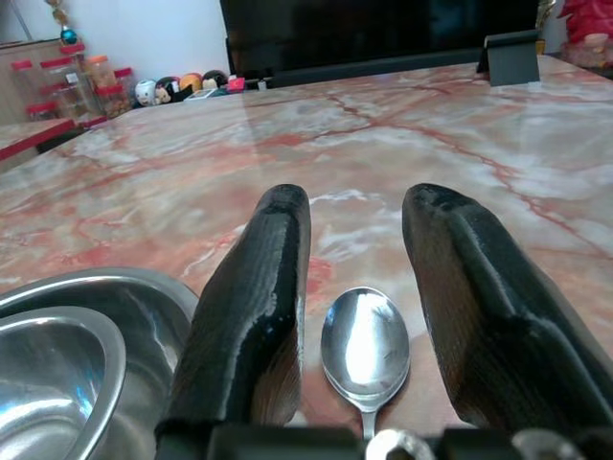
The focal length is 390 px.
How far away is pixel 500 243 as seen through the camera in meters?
0.07

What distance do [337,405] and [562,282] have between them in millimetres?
142

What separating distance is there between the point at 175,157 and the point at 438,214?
18.96 inches

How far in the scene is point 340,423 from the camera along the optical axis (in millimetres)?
155

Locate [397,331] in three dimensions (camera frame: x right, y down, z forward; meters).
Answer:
(0.040, 0.047, 0.172)

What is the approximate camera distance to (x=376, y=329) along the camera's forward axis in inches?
6.88

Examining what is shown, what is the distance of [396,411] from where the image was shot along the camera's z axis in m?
0.15

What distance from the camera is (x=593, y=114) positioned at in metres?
0.41

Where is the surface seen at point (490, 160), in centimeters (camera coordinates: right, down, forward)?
(16.6, -5.8, 35.0)

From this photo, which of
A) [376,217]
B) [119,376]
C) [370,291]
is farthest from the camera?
[376,217]

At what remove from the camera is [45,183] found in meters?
0.49

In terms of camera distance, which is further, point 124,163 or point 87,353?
point 124,163

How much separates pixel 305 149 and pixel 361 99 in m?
0.23

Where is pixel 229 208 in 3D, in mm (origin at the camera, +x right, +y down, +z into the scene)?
(-69, -14, 346)

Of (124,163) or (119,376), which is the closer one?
(119,376)

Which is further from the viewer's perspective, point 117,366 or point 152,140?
point 152,140

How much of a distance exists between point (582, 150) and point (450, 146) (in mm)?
112

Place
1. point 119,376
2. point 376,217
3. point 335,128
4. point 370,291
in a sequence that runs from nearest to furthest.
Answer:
point 119,376 < point 370,291 < point 376,217 < point 335,128

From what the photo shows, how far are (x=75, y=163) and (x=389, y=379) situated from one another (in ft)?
1.87

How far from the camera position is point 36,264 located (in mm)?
308

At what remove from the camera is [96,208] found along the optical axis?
39.6 cm

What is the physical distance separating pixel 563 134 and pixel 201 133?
463 millimetres

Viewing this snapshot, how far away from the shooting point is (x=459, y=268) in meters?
0.06
